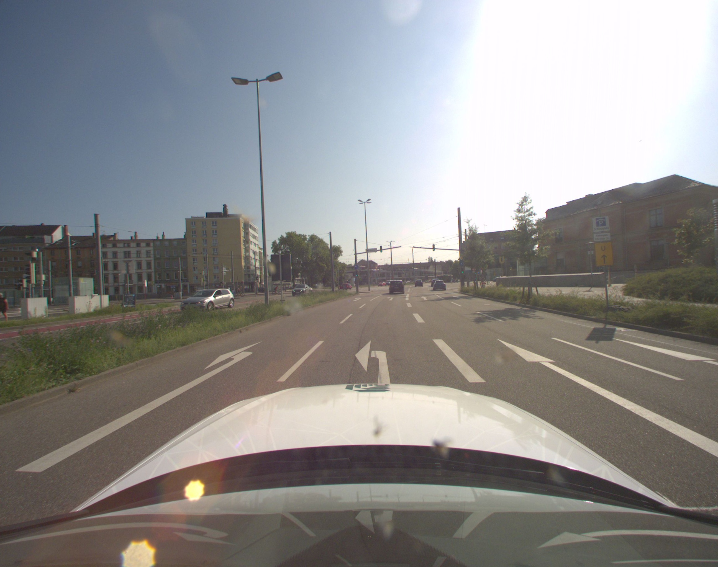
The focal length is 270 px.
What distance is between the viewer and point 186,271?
79.8 meters

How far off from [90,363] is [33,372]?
0.75 m

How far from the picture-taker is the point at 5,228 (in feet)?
253

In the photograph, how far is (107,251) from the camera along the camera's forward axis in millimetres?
77002

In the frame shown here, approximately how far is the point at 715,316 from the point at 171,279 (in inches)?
3850

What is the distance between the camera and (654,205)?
35.5 metres

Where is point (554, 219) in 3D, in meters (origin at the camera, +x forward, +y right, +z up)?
(47.12, 33.44, 10.80)

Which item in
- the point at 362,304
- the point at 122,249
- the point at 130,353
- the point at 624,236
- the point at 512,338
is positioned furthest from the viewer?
the point at 122,249

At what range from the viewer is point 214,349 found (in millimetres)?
6677

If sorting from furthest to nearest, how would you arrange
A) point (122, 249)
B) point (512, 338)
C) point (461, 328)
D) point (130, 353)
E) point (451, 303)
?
point (122, 249) → point (451, 303) → point (461, 328) → point (512, 338) → point (130, 353)

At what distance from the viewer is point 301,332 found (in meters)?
8.63

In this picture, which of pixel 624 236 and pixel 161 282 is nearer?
pixel 624 236

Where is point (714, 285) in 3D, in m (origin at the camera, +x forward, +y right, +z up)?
(11.10, 14.47, -0.14)

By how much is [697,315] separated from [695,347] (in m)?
1.53

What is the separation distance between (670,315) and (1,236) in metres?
130

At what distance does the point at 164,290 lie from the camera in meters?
78.9

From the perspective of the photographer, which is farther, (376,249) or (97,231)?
(376,249)

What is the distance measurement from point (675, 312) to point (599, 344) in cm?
341

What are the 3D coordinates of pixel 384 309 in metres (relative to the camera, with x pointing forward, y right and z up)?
(14.66, 1.12, -1.49)

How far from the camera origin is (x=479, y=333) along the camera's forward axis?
7739 mm

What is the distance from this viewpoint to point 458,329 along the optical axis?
838 cm

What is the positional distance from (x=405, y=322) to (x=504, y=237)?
1011 cm

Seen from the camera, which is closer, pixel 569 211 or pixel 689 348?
pixel 689 348
